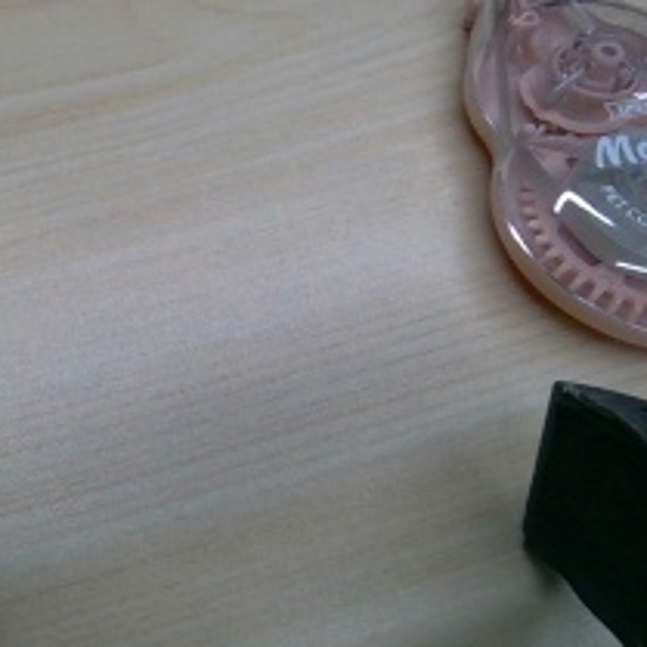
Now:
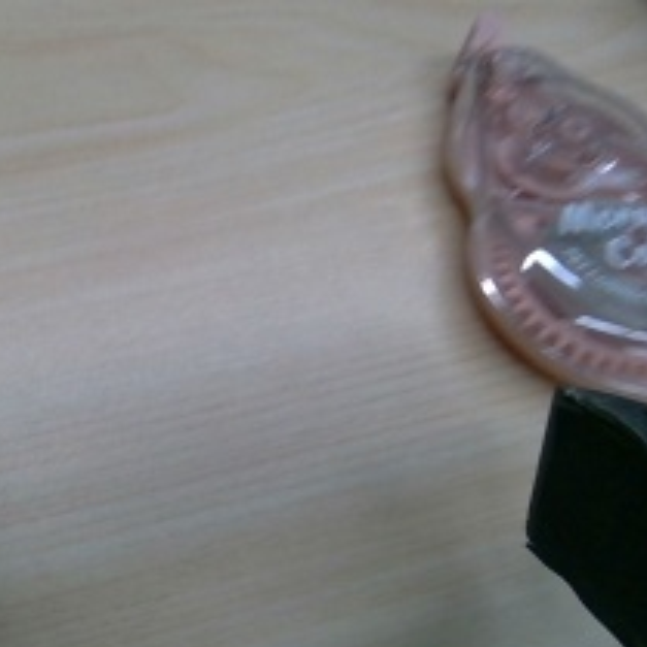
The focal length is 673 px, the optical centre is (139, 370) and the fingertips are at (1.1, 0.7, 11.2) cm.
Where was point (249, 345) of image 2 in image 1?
[254, 310]
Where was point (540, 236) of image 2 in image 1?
[571, 175]
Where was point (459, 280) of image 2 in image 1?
[483, 227]
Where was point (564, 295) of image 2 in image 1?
[600, 239]
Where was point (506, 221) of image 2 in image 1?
[532, 161]
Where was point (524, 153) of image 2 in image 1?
[551, 84]
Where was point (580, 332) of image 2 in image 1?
[618, 279]
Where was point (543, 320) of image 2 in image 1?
[576, 267]
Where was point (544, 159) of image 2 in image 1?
[573, 89]
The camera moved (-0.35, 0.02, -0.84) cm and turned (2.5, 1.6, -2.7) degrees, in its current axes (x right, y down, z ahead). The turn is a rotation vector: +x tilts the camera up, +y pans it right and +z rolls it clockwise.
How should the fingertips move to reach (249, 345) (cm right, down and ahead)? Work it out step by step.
In image 1: (254, 310)
Lens distortion: small
Corrected for the turn = (254, 310) rotated by (-2.5, -1.6, 2.7) degrees = (236, 345)
Disparity in x = 236 - 249 = -13 px
Pixels from centre = 236 - 139 = 97 px
Depth = (focal length · move right - pixels from centre · move ahead) / disparity = (673 · (-0.35) - 97 · (-0.84)) / (-13) = (-235.55 - (-81.48)) / (-13) = -154.07 / (-13) = 11.9 cm
Right of the camera = (x - centre x) · depth / focal length = (249 - 139) · 11.9 / 673 = 1.9 cm
Down from the camera = (y - centre y) · depth / focal length = (345 - 370) · 11.9 / 673 = -0.4 cm
Offset = (right, down, depth) - fingertips = (1.9, -0.4, 11.9) - (1.1, 0.7, 11.2) = (0.8, -1.1, 0.7) cm
Between the fingers? maybe
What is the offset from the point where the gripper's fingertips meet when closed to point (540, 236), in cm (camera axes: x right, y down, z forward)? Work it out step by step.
In image 1: (571, 175)
Lens distortion: small
Corrected for the turn = (571, 175) rotated by (-2.5, -1.6, 2.7) degrees = (548, 229)
Disparity in x = 548 - 540 = 8 px, too small to triangulate
Depth by eye ≈ 12.2 cm
Right of the camera = (x - centre x) · depth / focal length = (540 - 139) · 12.2 / 673 = 7.3 cm
Down from the camera = (y - centre y) · depth / focal length = (236 - 370) · 12.2 / 673 = -2.4 cm
Offset = (right, down, depth) - fingertips = (7.3, -2.4, 12.2) - (1.1, 0.7, 11.2) = (6.2, -3.1, 1.0) cm
Between the fingers? no
